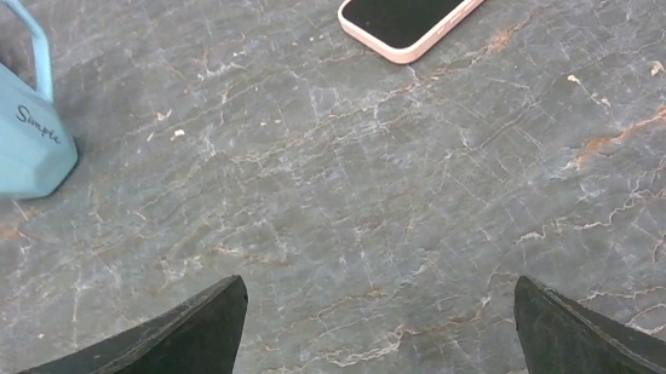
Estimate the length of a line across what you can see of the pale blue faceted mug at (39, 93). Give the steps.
Actual size ~ 11.3 cm
Edges: (39, 26), (39, 196)
Size in pixels = 196 - 26 = 170 px
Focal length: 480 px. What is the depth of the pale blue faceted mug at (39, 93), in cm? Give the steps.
Distance from the camera = focal length * actual size / size in pixels = 480 * 11.3 / 170 = 31.9 cm
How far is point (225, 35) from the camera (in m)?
0.37
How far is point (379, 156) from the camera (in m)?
0.29
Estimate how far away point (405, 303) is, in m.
0.25
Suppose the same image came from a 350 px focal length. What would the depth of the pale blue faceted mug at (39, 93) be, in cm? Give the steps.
Distance from the camera = focal length * actual size / size in pixels = 350 * 11.3 / 170 = 23.3 cm
